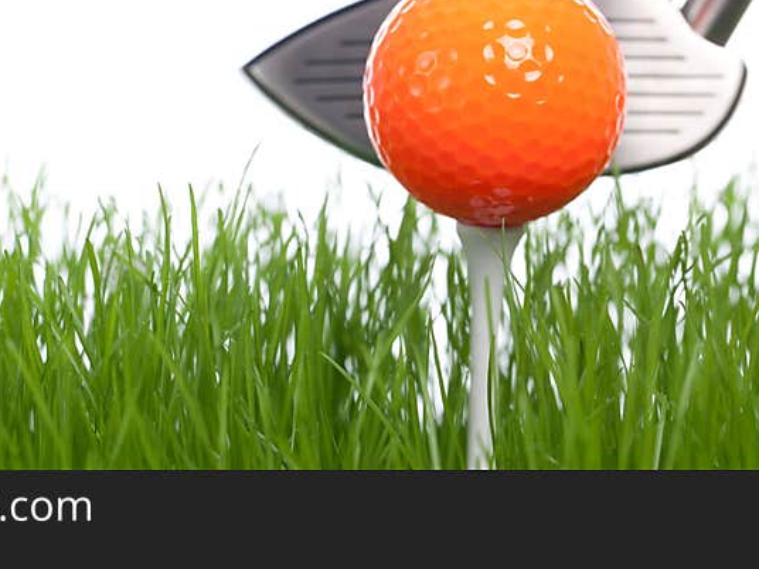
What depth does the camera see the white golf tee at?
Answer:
35.9 centimeters
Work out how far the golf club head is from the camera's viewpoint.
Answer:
45.2 centimeters
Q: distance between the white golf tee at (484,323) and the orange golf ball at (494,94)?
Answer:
4.0 centimeters
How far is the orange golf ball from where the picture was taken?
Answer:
34.6 centimeters
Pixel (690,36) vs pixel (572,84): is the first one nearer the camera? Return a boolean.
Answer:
false
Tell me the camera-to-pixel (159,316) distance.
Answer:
39.4 centimeters
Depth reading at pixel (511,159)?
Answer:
34.8 centimeters
